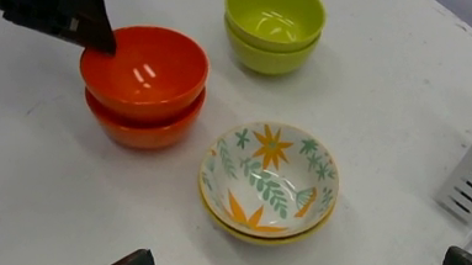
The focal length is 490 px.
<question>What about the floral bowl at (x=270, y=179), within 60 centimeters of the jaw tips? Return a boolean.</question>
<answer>true</answer>
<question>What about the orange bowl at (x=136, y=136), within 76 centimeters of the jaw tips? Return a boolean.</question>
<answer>true</answer>
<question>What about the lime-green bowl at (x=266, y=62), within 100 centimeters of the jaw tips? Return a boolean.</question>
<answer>true</answer>
